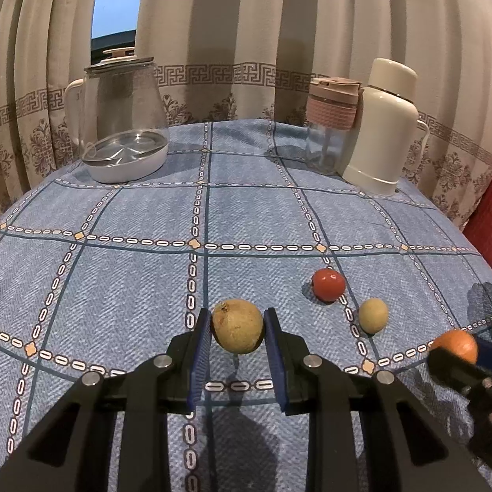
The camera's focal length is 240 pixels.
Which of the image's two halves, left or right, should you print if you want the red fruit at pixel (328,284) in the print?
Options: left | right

right

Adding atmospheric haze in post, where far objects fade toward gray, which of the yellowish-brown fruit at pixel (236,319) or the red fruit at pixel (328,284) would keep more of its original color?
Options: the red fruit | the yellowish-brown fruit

the yellowish-brown fruit

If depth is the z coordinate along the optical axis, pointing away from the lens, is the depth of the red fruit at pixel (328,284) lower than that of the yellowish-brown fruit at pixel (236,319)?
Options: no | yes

no

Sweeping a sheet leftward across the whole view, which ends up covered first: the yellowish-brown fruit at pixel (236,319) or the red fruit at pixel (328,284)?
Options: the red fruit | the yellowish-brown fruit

the red fruit

